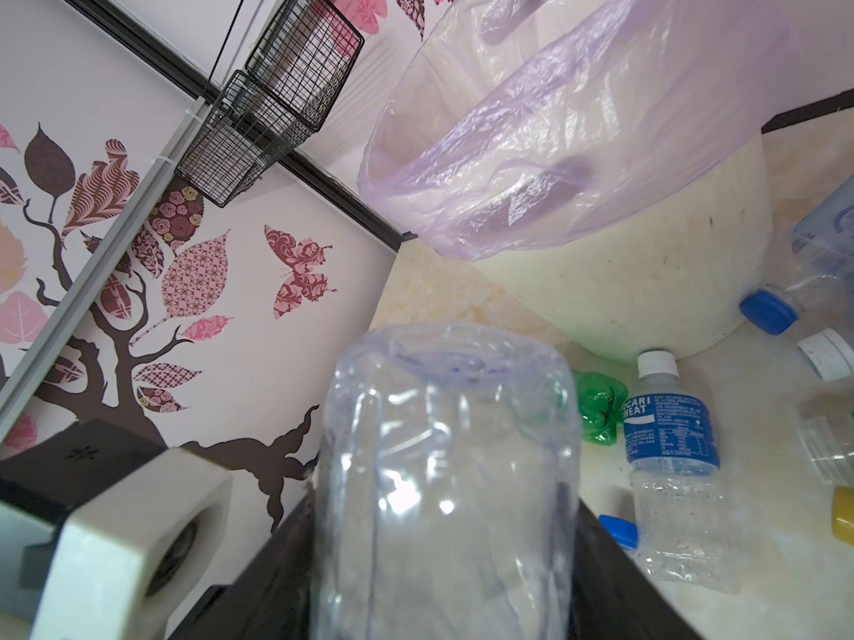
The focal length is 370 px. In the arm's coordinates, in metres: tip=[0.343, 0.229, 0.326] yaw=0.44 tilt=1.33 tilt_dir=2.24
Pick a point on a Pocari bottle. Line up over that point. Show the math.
Pocari bottle: at (665, 414)
Spot straight below the gripper: (433, 505)
Gap right in the image ≈ 0.018 m
Gap up in the image ≈ 0.107 m
Image right, in the arm's axes = (cos(yaw), sin(yaw)) = (cos(0.44), sin(0.44)) = (0.905, 0.426)
Image up, in the arm's axes = (-sin(yaw), cos(yaw)) = (-0.426, 0.905)
Move = gap right * image right + gap up * image up = 0.018 * (0.905, 0.426) + 0.107 * (-0.426, 0.905) = (-0.029, 0.105) m
Target = tip + move = (0.343, 0.229) + (-0.029, 0.105) = (0.314, 0.334) m
Length of the move = sqrt((-0.029)^2 + 0.105^2) = 0.109 m
Lined up already (within 0.02 m)? 0.109 >= 0.02, so no
